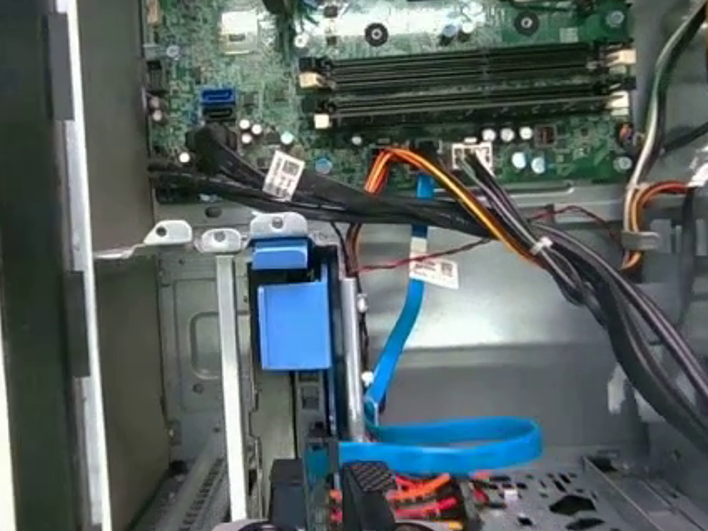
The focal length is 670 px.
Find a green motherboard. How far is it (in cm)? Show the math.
Pixel: (394, 44)
Endpoints: (144, 6), (627, 6)
Span in pixels = 627 − 144 = 483 px
Real span ≈ 24.4 cm
Depth = focal length × real span ÷ span in pixels = 670 × 24.4 ÷ 483 = 33.8 cm
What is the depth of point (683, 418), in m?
0.22
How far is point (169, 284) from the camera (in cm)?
36.2
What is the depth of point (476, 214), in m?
0.28
